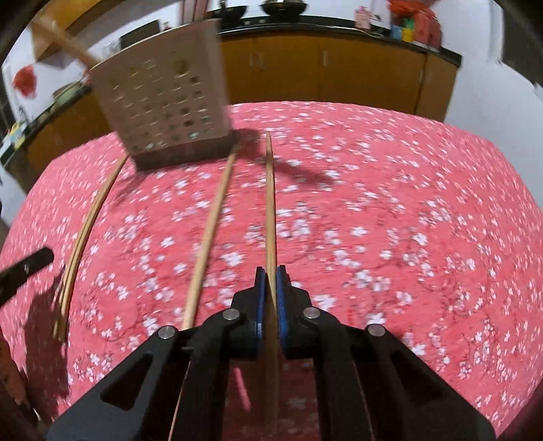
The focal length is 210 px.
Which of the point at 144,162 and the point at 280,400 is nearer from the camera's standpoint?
the point at 280,400

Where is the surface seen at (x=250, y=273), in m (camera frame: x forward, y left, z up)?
(0.133, 0.013, -0.035)

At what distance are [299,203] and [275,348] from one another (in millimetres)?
110

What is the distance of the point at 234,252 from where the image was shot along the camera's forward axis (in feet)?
0.471

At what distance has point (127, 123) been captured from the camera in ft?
0.535

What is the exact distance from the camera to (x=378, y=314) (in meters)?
0.109

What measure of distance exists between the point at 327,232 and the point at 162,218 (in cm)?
13.8

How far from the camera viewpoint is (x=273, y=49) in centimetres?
91.3

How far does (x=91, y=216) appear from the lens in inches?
6.83

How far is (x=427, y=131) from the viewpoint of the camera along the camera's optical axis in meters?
0.253

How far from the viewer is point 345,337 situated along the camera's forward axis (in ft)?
0.199

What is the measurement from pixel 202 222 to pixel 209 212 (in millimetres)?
10

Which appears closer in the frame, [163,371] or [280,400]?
[163,371]

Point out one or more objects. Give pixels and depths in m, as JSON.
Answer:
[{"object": "holder", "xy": [163, 101], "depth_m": 0.153}]

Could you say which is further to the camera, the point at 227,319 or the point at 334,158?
the point at 334,158

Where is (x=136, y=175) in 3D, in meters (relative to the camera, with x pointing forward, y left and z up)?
(0.212, 0.162, 0.055)

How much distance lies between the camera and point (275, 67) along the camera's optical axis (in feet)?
3.328

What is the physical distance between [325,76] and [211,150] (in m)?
1.253
